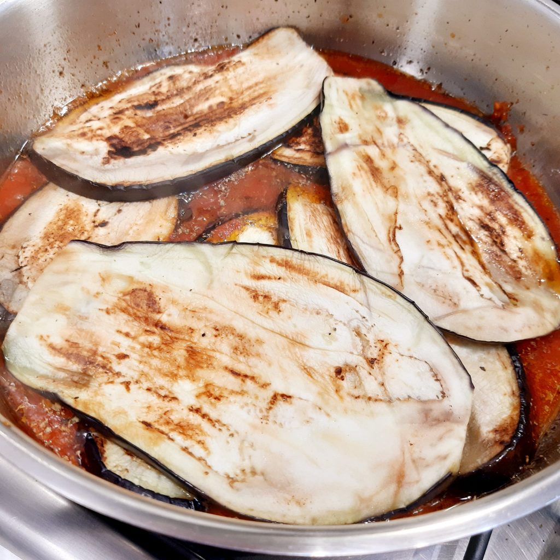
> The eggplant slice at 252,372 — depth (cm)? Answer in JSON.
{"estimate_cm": 25.4}
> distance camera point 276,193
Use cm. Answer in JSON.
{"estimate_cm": 31.4}
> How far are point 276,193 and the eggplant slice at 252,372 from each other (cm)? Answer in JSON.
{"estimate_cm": 9.2}
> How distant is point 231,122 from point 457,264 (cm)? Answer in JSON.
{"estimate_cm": 11.6}
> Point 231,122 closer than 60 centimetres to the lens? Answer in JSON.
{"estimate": true}
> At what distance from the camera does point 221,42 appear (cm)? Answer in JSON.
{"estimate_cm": 36.4}
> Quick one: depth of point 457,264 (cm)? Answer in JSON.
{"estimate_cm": 28.4}
